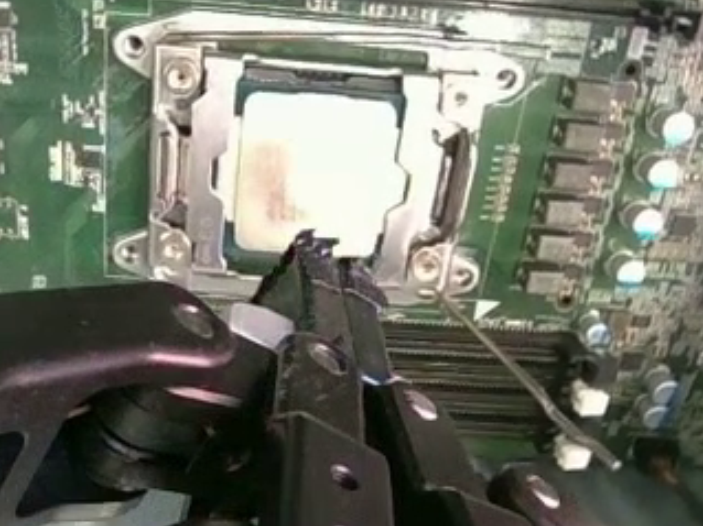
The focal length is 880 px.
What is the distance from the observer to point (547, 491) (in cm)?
11.8

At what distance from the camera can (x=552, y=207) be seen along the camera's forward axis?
0.241 metres

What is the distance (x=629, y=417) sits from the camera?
281mm

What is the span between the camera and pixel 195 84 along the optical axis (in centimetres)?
21.6

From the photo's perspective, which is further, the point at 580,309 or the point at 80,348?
the point at 580,309

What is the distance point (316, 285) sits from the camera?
150mm

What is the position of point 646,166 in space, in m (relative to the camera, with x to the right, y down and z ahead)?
(0.076, -0.025, 0.240)

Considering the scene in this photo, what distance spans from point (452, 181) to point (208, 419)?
0.469 feet

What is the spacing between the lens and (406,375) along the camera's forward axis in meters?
0.264

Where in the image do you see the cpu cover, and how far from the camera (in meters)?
(197, 155), 0.223 meters

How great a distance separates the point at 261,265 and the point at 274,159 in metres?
0.031

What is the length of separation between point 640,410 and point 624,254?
2.17 inches

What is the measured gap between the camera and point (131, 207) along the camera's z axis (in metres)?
0.234

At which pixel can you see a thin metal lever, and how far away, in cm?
[552, 412], 25.5 cm

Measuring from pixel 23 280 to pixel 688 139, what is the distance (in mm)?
184

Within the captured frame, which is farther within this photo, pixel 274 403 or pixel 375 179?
pixel 375 179

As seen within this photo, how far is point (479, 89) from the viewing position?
0.229 meters

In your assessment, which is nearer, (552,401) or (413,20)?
(413,20)

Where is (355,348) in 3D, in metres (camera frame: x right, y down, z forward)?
(0.001, 0.013, 0.136)
